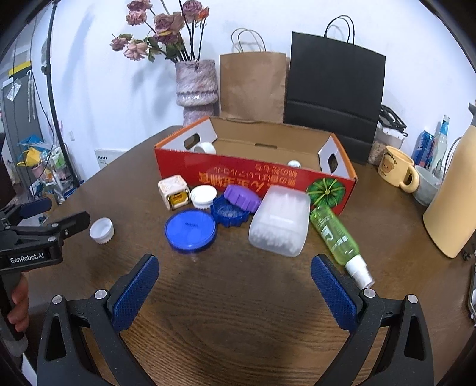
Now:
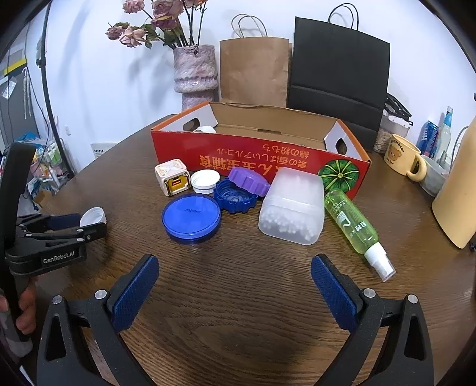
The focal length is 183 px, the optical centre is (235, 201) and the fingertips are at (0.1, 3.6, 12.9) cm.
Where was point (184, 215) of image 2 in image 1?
[184, 228]
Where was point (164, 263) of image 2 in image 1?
[167, 270]
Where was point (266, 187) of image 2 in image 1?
[257, 204]
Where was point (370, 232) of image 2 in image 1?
[352, 245]
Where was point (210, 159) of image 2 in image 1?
[208, 176]
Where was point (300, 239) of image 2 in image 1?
[285, 251]
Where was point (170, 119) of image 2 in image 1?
[172, 136]
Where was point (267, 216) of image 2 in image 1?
[256, 231]
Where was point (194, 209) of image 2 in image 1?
[193, 223]
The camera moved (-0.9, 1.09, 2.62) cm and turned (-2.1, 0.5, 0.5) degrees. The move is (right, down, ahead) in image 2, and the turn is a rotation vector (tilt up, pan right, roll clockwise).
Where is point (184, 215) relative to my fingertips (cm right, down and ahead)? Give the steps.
Same point in image 1: (184, 228)
Lens distortion: small
Without the rotation = (184, 228) rotated by (2.1, -0.5, -0.5) degrees = (183, 222)
Disparity in y = 222 - 215 = 7 px, too small to triangulate
Depth ~ 19.2 cm
Right of the camera ~ -5.5 cm
Down from the camera ~ 1.5 cm
Offset = (right, down, depth) - fingertips = (-5.5, 1.5, 19.2) - (0.1, 3.6, 12.9) = (-5.6, -2.1, 6.3) cm
Is that point where the fingertips would close? no
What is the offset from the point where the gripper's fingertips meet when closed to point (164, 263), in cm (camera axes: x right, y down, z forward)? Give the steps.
Same point in image 1: (167, 270)
Lens distortion: too large to triangulate
Depth ~ 16.3 cm
Right of the camera ~ -6.9 cm
Down from the camera ~ 6.1 cm
Offset = (right, down, depth) - fingertips = (-6.9, 6.1, 16.3) - (0.1, 3.6, 12.9) = (-7.0, 2.5, 3.4) cm
Is that point where the fingertips would close? no
